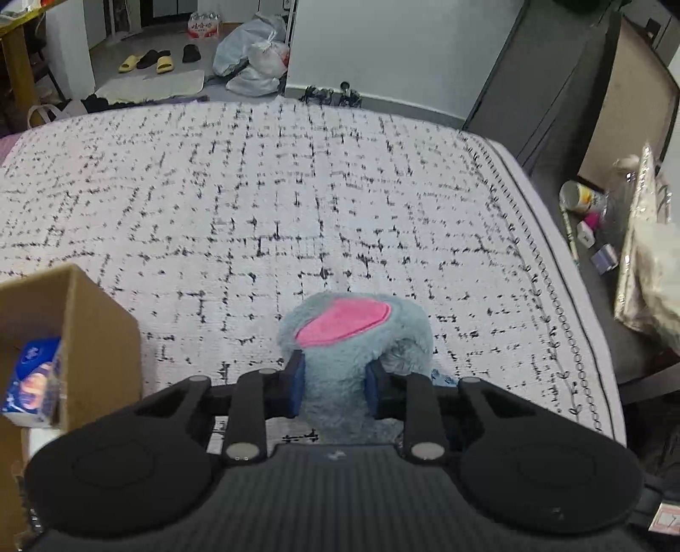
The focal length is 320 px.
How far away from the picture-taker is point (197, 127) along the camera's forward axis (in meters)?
0.37

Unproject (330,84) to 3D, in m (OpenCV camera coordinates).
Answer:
(-0.021, -0.904, 1.232)

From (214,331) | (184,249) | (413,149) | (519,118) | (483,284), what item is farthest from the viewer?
(519,118)

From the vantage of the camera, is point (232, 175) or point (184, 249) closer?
point (184, 249)

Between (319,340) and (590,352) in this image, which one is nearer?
(319,340)

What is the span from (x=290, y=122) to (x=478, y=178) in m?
0.28

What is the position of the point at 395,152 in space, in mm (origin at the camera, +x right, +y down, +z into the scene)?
(82, -179, 402)

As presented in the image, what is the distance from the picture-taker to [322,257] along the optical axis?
294 mm

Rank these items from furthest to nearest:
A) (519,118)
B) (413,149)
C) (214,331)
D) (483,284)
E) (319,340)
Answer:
(519,118) → (413,149) → (483,284) → (214,331) → (319,340)

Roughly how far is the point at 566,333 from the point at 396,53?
4.344 ft

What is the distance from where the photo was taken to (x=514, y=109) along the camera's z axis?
102.9 cm

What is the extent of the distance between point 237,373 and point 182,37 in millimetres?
2633

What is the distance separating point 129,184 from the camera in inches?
11.91

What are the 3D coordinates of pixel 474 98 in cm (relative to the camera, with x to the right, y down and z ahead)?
(69.7, -92.4, 127.3)

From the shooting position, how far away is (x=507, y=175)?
0.43 m

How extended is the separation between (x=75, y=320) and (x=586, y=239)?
70.1cm

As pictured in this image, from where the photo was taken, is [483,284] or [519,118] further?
[519,118]

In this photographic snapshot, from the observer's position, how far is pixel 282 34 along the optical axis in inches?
43.74

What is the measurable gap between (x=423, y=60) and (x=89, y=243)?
1.44 metres

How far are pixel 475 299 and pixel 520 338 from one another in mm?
67

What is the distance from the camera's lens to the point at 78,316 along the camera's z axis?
0.12 meters

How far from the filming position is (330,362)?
0.12 metres

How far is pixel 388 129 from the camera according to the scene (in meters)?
0.43
